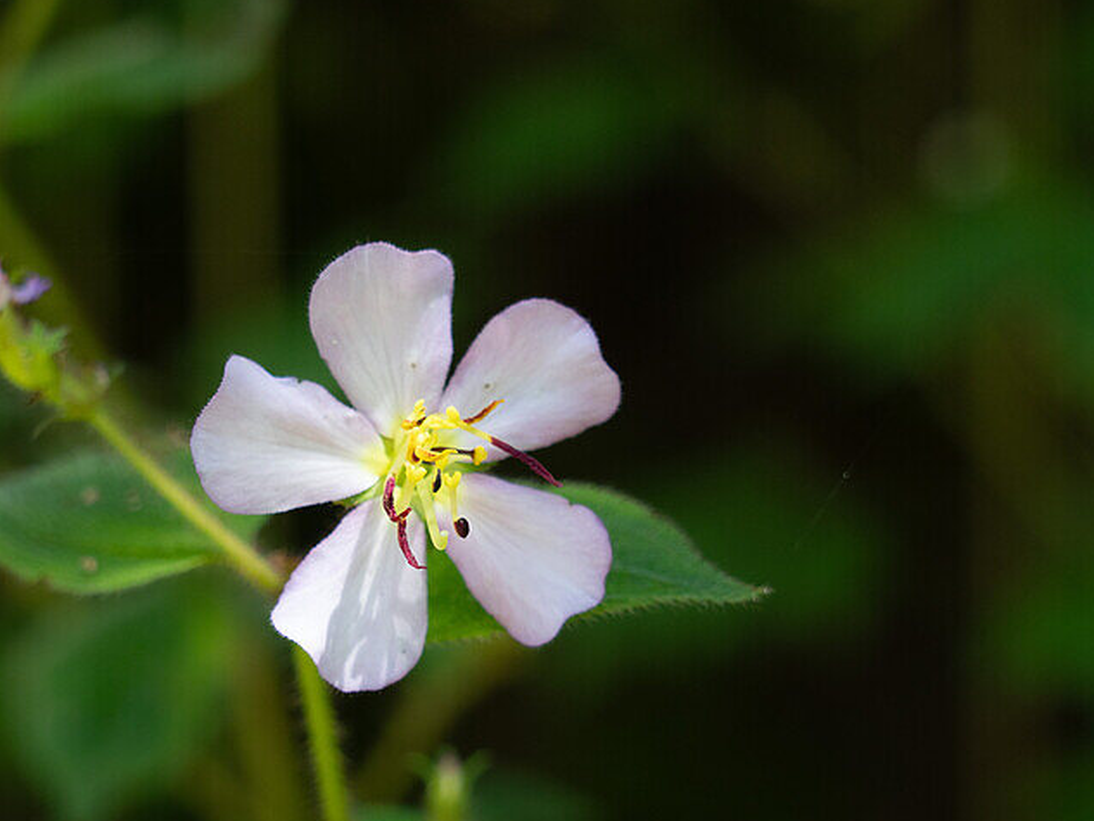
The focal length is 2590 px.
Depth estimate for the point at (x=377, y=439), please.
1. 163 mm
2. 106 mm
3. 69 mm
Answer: 1
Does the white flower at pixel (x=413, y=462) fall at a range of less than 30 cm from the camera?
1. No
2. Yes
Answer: 2
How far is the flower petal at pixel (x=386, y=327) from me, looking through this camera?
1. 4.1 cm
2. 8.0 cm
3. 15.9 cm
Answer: 3
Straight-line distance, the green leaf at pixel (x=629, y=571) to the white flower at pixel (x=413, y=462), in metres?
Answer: 0.015 m
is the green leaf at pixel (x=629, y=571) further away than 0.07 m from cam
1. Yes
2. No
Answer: 1
